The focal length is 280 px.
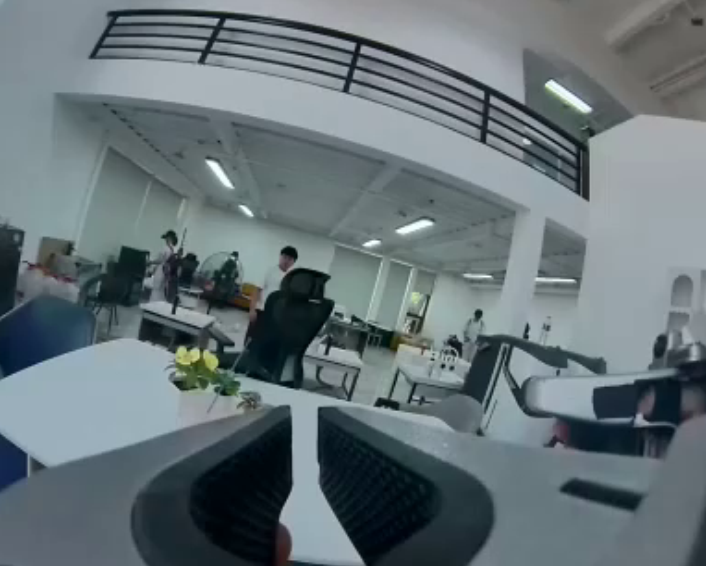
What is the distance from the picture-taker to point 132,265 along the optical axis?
3.591 meters

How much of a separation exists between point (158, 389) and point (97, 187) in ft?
13.123

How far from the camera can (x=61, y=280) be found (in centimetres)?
188.1

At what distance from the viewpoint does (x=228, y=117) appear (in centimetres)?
217.6

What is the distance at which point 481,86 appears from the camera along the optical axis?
103.57 inches

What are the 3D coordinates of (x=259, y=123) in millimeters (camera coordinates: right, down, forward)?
(-796, -1454, 2193)

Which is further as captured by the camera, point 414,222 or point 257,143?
point 414,222

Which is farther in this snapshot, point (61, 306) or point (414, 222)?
point (414, 222)

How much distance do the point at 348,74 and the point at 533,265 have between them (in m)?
2.595

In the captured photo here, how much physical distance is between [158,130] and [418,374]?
14.222 ft

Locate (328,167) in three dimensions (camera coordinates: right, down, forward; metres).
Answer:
(-0.285, -1.470, 3.375)

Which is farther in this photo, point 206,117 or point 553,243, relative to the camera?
point 553,243

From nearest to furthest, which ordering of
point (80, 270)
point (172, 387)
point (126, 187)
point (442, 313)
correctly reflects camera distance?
point (172, 387) < point (80, 270) < point (126, 187) < point (442, 313)

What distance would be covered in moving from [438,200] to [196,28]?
11.662 feet

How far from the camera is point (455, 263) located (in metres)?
5.003

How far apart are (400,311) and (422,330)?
1.638ft

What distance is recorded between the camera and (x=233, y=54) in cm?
210.4

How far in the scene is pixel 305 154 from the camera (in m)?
3.114

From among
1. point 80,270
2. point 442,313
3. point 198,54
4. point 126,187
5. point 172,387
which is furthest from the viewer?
point 442,313

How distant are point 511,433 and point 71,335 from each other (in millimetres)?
2542

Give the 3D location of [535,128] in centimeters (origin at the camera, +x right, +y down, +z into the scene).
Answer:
(217.8, -173.7, 281.6)

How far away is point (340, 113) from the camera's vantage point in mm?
2187

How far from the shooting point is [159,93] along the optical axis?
1.838 meters
